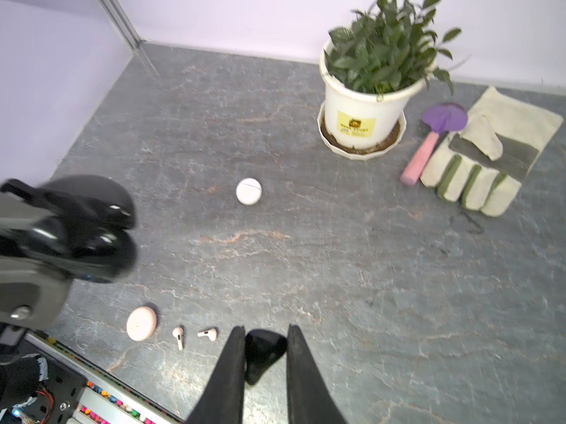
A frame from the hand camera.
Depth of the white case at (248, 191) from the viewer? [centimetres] Estimated at 45.7 centimetres.
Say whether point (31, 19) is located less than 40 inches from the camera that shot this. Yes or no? yes
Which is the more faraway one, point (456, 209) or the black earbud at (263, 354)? That's point (456, 209).
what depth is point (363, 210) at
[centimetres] Point (363, 210) sits about 44.3 centimetres away.
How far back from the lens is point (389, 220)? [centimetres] Point (389, 220) sits about 43.3 centimetres away.
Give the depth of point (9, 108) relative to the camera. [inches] The depth is 18.2 inches.
